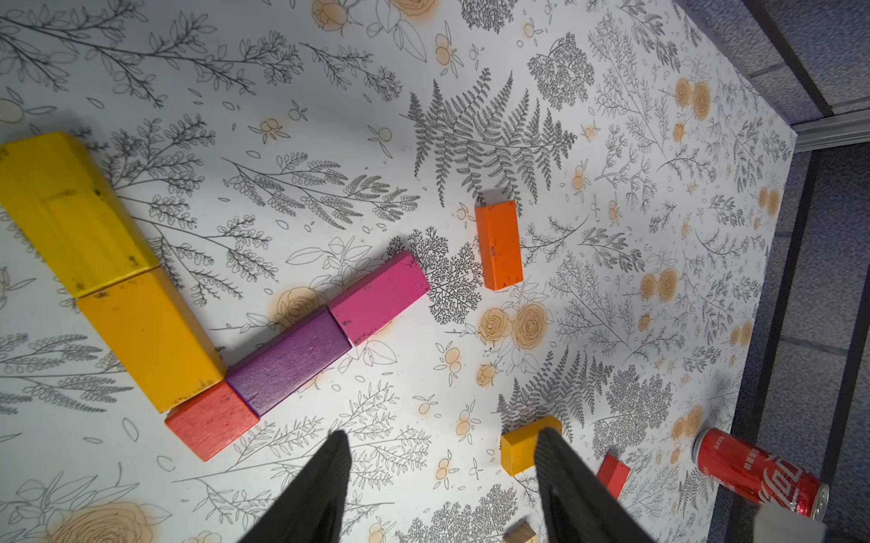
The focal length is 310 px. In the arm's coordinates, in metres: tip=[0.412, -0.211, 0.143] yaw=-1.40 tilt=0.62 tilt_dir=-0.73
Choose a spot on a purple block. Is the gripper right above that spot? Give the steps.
Purple block: at (306, 347)
Going straight down, the gripper lands at: (354, 342)
Gap right in the picture ≈ -0.027 m
Gap up in the picture ≈ 0.001 m
Picture right, in the arm's axes = (cos(yaw), sin(yaw)) = (cos(-1.40), sin(-1.40)) = (0.170, -0.985)
Picture up, in the arm's axes = (-sin(yaw), cos(yaw)) = (0.985, 0.170)
Move = gap right × picture right + gap up × picture up = -0.027 × (0.170, -0.985) + 0.001 × (0.985, 0.170) = (-0.004, 0.027) m
Goal = tip + move = (0.412, -0.211) + (-0.004, 0.027) = (0.408, -0.184) m
Distance to move = √((-0.004)² + 0.027²) = 0.027 m
Lined up (within 0.02 m)? 0.027 ≥ 0.02, so no
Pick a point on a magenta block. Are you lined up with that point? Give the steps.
Magenta block: at (373, 302)
Going straight down, the gripper lands at: (354, 342)
Gap right in the picture ≈ 0.012 m
Gap up in the picture ≈ 0.021 m
Picture right, in the arm's axes = (cos(yaw), sin(yaw)) = (cos(-1.40), sin(-1.40)) = (0.170, -0.985)
Picture up, in the arm's axes = (-sin(yaw), cos(yaw)) = (0.985, 0.170)
Move = gap right × picture right + gap up × picture up = 0.012 × (0.170, -0.985) + 0.021 × (0.985, 0.170) = (0.023, -0.008) m
Goal = tip + move = (0.412, -0.211) + (0.023, -0.008) = (0.435, -0.219) m
Distance to move = √(0.023² + (-0.008)²) = 0.024 m
Lined up (within 0.02 m)? 0.024 ≥ 0.02, so no
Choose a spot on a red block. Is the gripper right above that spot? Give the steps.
Red block: at (210, 421)
Going straight down, the gripper lands at: (354, 342)
Gap right in the picture ≈ -0.074 m
Gap up in the picture ≈ -0.029 m
Picture right, in the arm's axes = (cos(yaw), sin(yaw)) = (cos(-1.40), sin(-1.40)) = (0.170, -0.985)
Picture up, in the arm's axes = (-sin(yaw), cos(yaw)) = (0.985, 0.170)
Move = gap right × picture right + gap up × picture up = -0.074 × (0.170, -0.985) + (-0.029) × (0.985, 0.170) = (-0.041, 0.068) m
Goal = tip + move = (0.412, -0.211) + (-0.041, 0.068) = (0.371, -0.143) m
Distance to move = √((-0.041)² + 0.068²) = 0.079 m
Lined up (within 0.02 m)? 0.079 ≥ 0.02, so no
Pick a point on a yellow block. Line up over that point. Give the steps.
Yellow block: at (140, 315)
Going straight down, the gripper lands at: (354, 342)
Gap right in the picture ≈ -0.097 m
Gap up in the picture ≈ 0.027 m
Picture right, in the arm's axes = (cos(yaw), sin(yaw)) = (cos(-1.40), sin(-1.40)) = (0.170, -0.985)
Picture up, in the arm's axes = (-sin(yaw), cos(yaw)) = (0.985, 0.170)
Move = gap right × picture right + gap up × picture up = -0.097 × (0.170, -0.985) + 0.027 × (0.985, 0.170) = (0.010, 0.100) m
Goal = tip + move = (0.412, -0.211) + (0.010, 0.100) = (0.422, -0.111) m
Distance to move = √(0.010² + 0.100²) = 0.100 m
Lined up already (within 0.02 m)? 0.100 ≥ 0.02, so no
